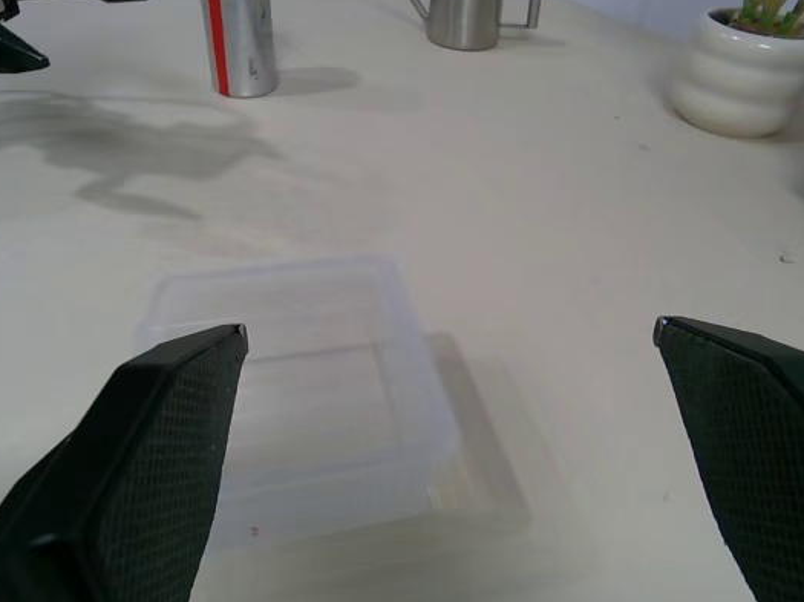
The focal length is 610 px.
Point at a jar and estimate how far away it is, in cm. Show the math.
Pixel: (238, 11)
Endpoints: (202, 16), (269, 9)
Apparent size = sqrt((269 - 202)^2 + (16 - 9)^2) = 67 px
Real size ≈ 4.9 cm
Depth = focal length * real size / apparent size = 610 * 4.9 / 67 = 44.6 cm
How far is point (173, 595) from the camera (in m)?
0.070
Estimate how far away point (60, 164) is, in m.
0.379
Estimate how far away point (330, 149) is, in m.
0.426
